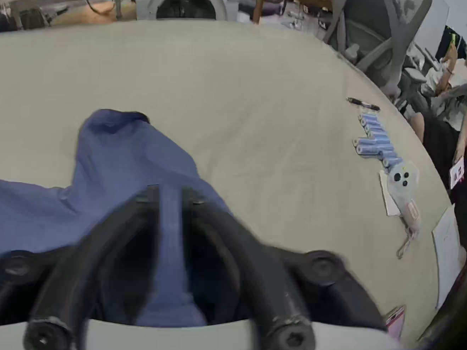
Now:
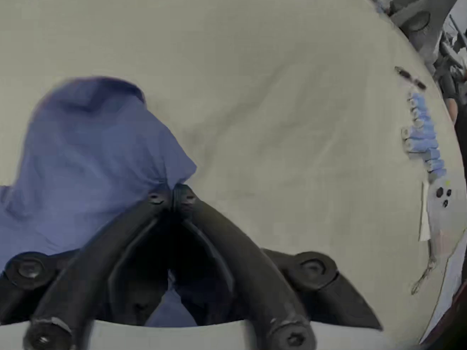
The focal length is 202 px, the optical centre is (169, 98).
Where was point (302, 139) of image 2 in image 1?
[268, 148]
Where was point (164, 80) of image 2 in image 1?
[175, 117]
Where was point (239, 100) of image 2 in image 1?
[225, 128]
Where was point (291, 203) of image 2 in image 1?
[265, 184]
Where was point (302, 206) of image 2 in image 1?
[273, 186]
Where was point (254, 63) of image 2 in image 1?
[233, 106]
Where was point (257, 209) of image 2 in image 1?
[243, 187]
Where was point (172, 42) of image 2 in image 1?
[178, 94]
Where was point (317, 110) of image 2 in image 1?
[277, 131]
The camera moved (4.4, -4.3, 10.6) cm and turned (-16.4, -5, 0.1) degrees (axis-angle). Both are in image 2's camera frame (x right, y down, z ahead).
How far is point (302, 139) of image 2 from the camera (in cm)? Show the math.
Match in image 1: (268, 148)
Lens distortion: too large to triangulate
Depth ≈ 16.4 cm
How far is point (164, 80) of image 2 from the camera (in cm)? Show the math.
Match in image 1: (175, 117)
Lens distortion: small
With the camera's turn undone = (175, 117) rotated by (16.4, 5, -0.1) degrees = (193, 59)
Shift in x = 193 - 164 = 29 px
Pixels from centre = 193 - 169 = 24 px
Depth = (focal length · move right - pixels from centre · move ahead) / shift = (202 · 4.4 - 24 · 10.6) / 29 = (888.8 - 254.4) / 29 = 634.4 / 29 = 21.9 cm
